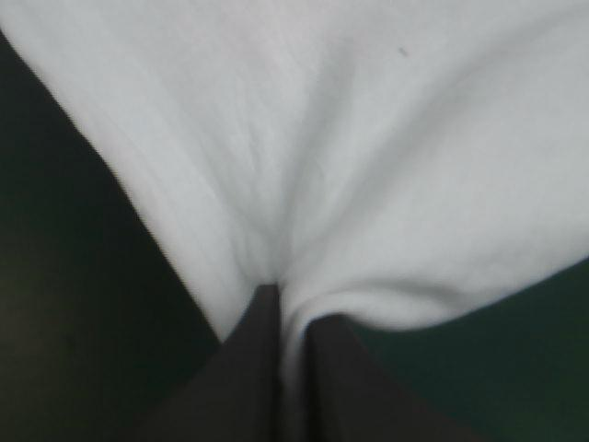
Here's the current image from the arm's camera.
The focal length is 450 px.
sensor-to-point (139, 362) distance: 201 millimetres.
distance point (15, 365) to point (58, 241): 54 millimetres.
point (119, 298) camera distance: 201 millimetres.
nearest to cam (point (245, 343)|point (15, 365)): Point (245, 343).
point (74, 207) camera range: 198 millimetres.
